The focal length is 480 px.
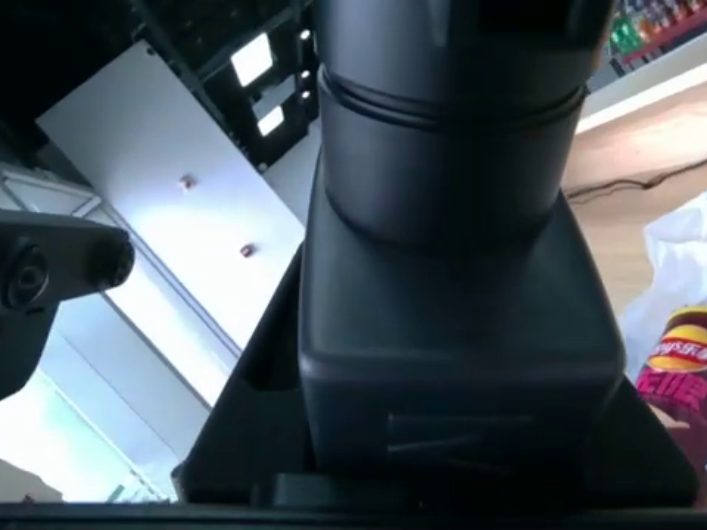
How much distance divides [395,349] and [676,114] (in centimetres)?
87.5

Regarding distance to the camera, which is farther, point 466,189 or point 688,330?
point 688,330

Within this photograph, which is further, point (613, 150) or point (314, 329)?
point (613, 150)

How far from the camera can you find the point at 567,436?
6.3cm

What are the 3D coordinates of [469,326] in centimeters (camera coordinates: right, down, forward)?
(1.5, 0.8, 6.0)

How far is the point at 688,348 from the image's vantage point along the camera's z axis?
0.34 m

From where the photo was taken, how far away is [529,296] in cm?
6.3

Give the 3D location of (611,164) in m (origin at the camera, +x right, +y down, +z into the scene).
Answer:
(0.522, -0.203, 0.951)

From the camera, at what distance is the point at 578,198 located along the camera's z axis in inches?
39.67

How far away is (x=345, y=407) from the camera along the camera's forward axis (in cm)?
6.1

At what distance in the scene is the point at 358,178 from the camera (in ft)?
0.21

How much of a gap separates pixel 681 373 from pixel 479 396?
342mm

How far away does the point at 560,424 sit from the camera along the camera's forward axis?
62 mm

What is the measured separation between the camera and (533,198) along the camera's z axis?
63mm

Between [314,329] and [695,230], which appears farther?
[695,230]

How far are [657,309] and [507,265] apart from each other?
17.55 inches

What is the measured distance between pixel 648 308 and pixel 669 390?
0.444 ft
